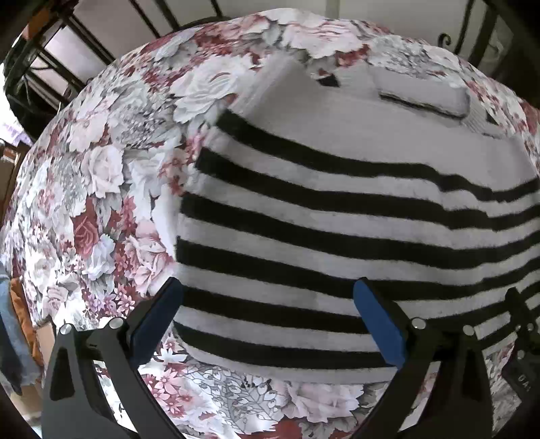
Would you say the floral tablecloth near x=101, y=202 sits under 20 inches away from the camera?
yep
How far does the camera sit from the point at x=346, y=333, in inches? Digits only.
4.8
Which is the more distant of the point at x=158, y=201 and the point at x=190, y=291?
point at x=158, y=201
Taking depth into account, what's the distance between the floral tablecloth near x=101, y=202 and the point at x=329, y=369, in inches? Digits only.
10.8
Is the point at x=329, y=369 in excess of 9.6 inches from the lens?
nope
Distance of the point at x=163, y=360 from the lens, in inches? Digits only.
5.7
Tell me how far into the scene the point at x=213, y=112 sits, measured from the camera. Report lengths in inches. Digits only.
6.9
